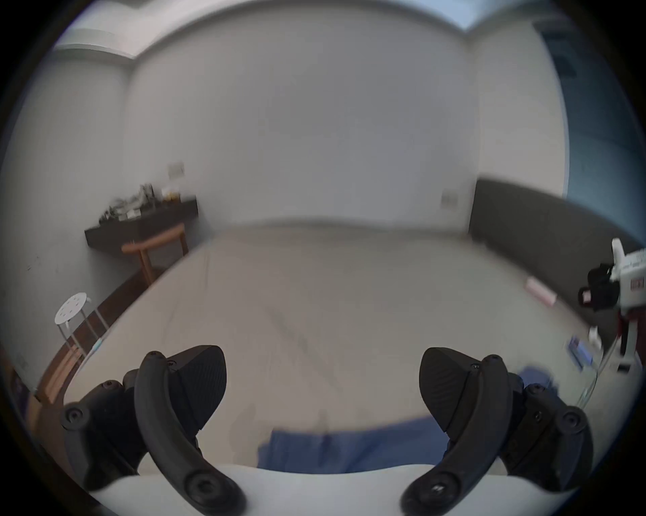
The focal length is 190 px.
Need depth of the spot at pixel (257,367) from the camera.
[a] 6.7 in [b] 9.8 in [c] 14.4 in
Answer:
c
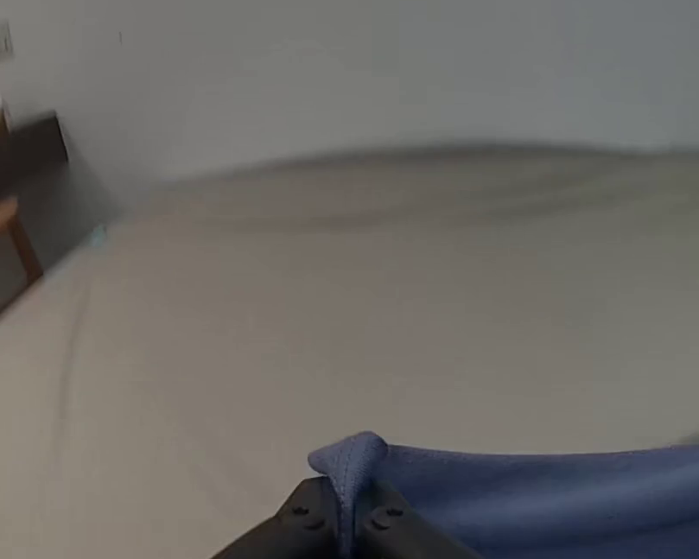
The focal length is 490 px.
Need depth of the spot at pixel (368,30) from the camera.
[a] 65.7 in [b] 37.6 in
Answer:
b
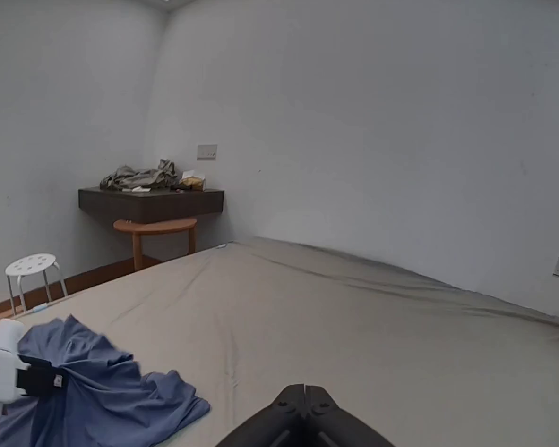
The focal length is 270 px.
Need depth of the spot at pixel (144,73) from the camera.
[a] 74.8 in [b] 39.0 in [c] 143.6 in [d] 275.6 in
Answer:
a
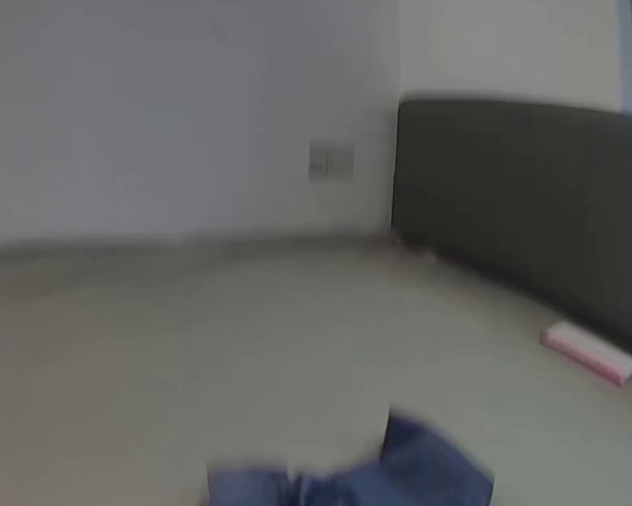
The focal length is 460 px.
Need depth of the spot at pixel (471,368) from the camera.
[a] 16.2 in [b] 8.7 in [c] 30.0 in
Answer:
c
